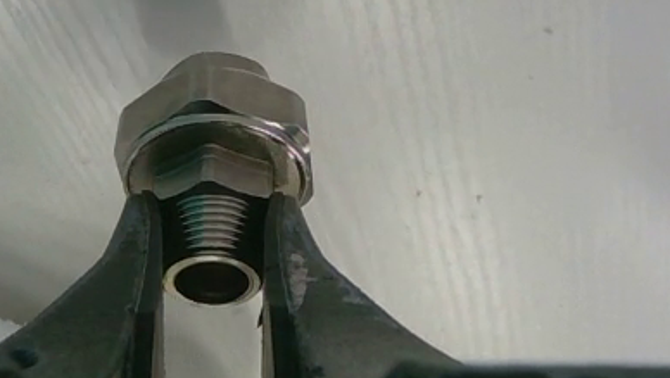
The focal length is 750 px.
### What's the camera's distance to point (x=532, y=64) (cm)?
Its depth is about 21.6 centimetres.

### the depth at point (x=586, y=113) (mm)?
232 millimetres.

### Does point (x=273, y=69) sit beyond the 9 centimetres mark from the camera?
yep

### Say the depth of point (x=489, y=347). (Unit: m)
0.292 metres, roughly.

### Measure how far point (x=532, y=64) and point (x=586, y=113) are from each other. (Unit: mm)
28 millimetres

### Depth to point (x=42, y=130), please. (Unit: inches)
About 7.4 inches.

